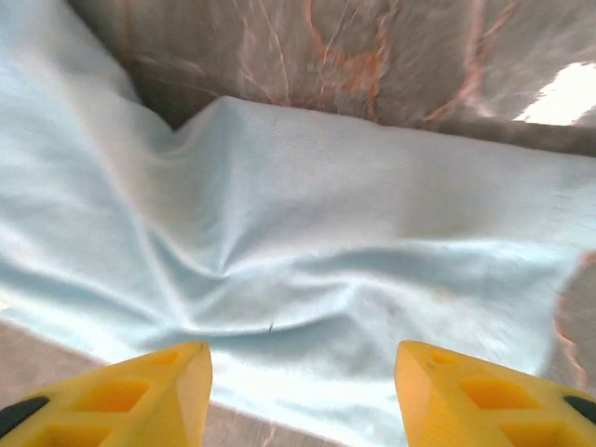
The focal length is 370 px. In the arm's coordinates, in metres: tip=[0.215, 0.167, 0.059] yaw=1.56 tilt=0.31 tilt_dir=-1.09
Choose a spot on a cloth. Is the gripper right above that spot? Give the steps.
Cloth: pixel (303, 241)
Spot straight below the gripper: (334, 261)
Offset right in the picture ≈ -0.010 m
Offset up in the picture ≈ 0.007 m
Picture right, in the arm's axes = (cos(yaw), sin(yaw)) = (cos(1.56), sin(1.56)) = (0.011, 1.000)
Picture up, in the arm's axes = (-sin(yaw), cos(yaw)) = (-1.000, 0.011)
Move = offset right × picture right + offset up × picture up = -0.010 × (0.011, 1.000) + 0.007 × (-1.000, 0.011) = (-0.007, -0.010) m
Target = tip + move = (0.215, 0.167) + (-0.007, -0.010) = (0.208, 0.157) m
Distance to move = √((-0.007)² + (-0.010)²) = 0.012 m
Lined up (within 0.02 m)? 0.012 < 0.02, so yes
